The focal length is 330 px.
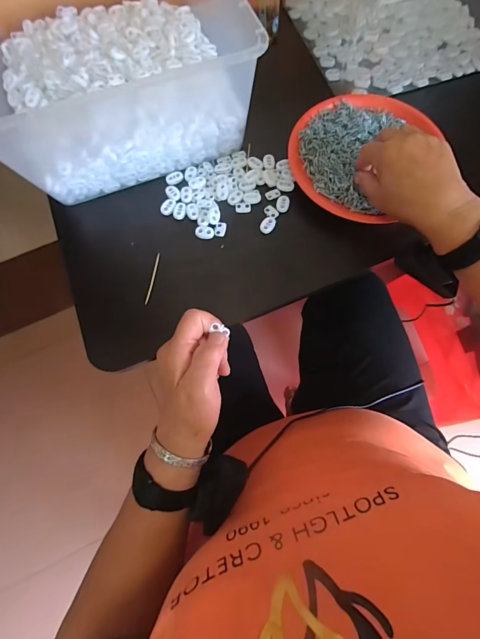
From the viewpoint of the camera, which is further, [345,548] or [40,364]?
[40,364]

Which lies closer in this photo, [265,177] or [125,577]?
[125,577]

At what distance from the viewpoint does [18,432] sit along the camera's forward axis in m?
1.087

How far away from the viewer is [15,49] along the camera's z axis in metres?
0.421

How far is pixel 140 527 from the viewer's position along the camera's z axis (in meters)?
0.310

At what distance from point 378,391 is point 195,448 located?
12.20 inches

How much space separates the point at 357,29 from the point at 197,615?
70.8 cm

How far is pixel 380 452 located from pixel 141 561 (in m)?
0.243

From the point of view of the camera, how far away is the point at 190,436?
28.2 cm

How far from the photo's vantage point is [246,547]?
0.246 meters

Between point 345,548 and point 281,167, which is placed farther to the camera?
point 281,167

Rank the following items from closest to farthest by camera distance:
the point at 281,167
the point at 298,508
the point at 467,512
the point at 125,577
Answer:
the point at 467,512 → the point at 298,508 → the point at 125,577 → the point at 281,167

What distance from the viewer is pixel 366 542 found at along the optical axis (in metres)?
0.222

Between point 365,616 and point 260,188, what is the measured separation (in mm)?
399

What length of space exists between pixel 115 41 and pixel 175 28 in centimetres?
7.9

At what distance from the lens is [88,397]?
1204mm

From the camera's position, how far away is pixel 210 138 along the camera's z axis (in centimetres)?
39.4

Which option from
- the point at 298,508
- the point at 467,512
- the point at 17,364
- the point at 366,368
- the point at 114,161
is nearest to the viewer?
the point at 467,512

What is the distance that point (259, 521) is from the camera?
26.5 centimetres

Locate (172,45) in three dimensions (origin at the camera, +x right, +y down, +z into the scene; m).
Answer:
(-0.082, -0.337, 0.389)

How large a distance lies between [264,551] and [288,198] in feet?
1.153

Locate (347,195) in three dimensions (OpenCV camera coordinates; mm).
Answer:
(132, -154, 391)

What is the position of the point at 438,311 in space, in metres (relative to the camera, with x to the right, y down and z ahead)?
(0.396, -0.018, 0.637)
